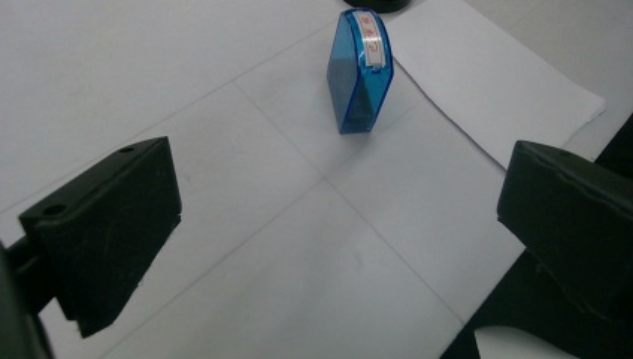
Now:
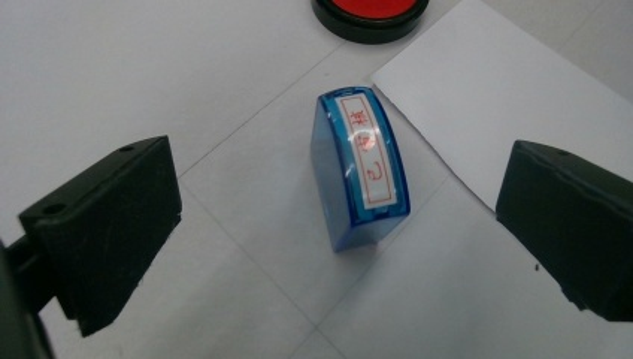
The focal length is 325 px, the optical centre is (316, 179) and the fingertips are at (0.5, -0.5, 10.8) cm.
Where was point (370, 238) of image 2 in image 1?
[365, 124]
